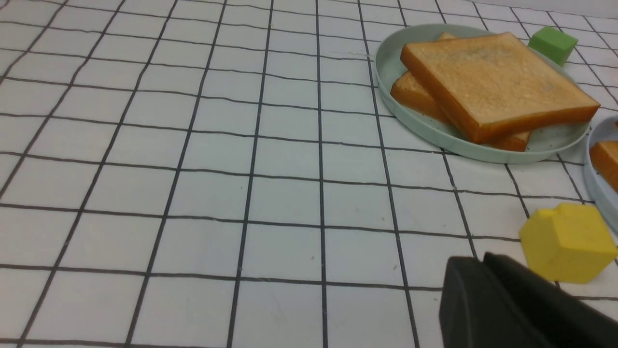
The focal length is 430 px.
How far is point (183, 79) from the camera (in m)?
0.349
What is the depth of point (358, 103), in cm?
35.9
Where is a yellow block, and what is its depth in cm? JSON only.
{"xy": [567, 241], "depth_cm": 24.1}
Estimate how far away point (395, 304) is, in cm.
23.8
